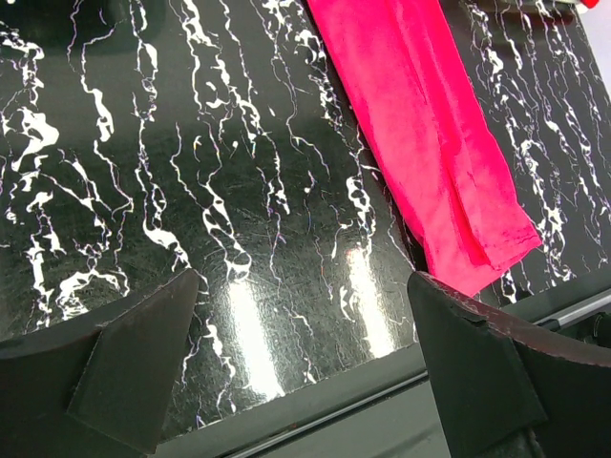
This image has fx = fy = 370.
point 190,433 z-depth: 12.8 in
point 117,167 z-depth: 13.5 in
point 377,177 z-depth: 17.6 in
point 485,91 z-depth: 21.5 in
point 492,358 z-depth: 3.3 in
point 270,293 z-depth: 14.7 in
